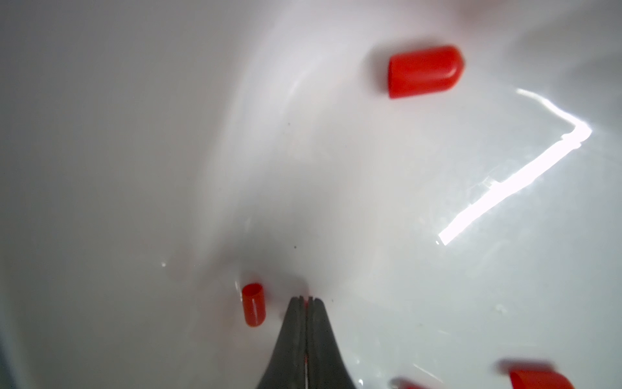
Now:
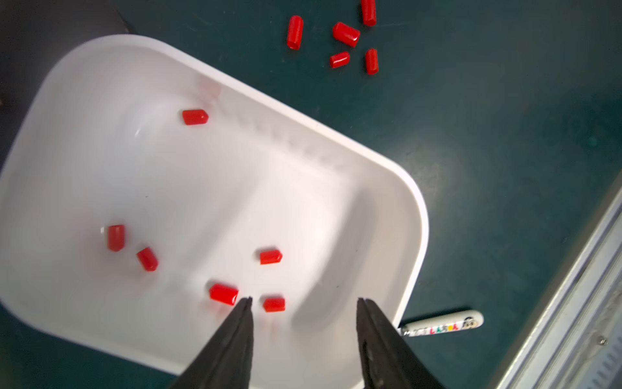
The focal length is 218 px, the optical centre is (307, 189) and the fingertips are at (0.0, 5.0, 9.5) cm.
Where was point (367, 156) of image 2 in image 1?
out of view
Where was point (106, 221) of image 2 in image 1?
[238, 277]
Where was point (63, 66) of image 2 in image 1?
out of view
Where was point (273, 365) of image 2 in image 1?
out of view
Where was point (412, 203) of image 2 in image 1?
out of view
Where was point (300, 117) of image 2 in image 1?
out of view
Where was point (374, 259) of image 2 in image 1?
out of view
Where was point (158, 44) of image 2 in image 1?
out of view
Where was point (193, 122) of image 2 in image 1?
[414, 90]
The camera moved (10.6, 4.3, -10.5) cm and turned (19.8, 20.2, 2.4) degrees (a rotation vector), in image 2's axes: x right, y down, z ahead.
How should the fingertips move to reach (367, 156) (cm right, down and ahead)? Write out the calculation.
In image 1: out of view, so can't triangulate
Depth ≈ 13.6 cm
Right of the camera ≈ 3.7 cm
Down from the camera ≈ -1.9 cm
From the fingertips = (right, down, depth) - fingertips = (3.7, -1.9, 13.6) - (0.0, 5.0, 9.5) = (3.7, -6.9, 4.1) cm
Between the fingers? no
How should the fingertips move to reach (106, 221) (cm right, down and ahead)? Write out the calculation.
In image 1: (238, 277)
Lens distortion: small
Without the rotation = (238, 277) rotated by (-19.8, -20.2, -2.4) degrees = (107, 432)
Parallax in y = 432 - 221 = 211 px
Pixels from centre = 432 - 189 = 243 px
Depth = (focal length * move down - pixels from centre * move ahead) / parallax = (218 * 4.3 - 243 * (-10.5)) / 211 = (937.4 - (-2551.5)) / 211 = 3488.9 / 211 = 16.5 cm
Right of the camera = (x - centre x) * depth / focal length = (106 - 307) * 16.5 / 218 = -15.2 cm
Down from the camera = (y - centre y) * depth / focal length = (221 - 189) * 16.5 / 218 = 2.4 cm
From the fingertips = (right, down, depth) - fingertips = (-15.2, 2.4, 16.5) - (0.0, 5.0, 9.5) = (-15.2, -2.6, 7.0) cm
Between the fingers? no
